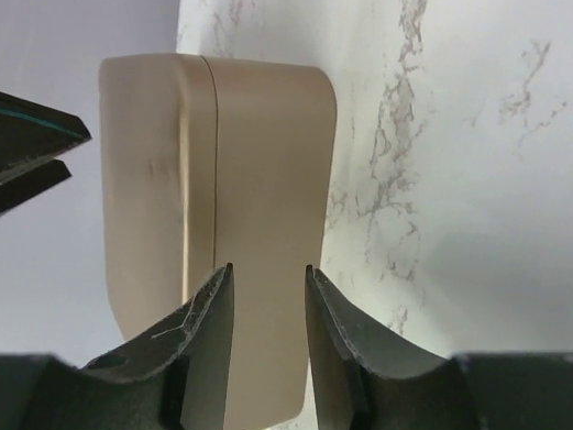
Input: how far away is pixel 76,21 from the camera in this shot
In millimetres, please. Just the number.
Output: 371
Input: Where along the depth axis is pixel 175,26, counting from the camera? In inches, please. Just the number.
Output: 16.2
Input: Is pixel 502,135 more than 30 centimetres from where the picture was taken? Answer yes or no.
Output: no
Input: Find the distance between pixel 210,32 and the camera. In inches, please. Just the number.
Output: 11.3
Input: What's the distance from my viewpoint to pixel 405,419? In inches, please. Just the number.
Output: 1.9
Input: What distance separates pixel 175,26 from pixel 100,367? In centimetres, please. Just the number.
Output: 40.9
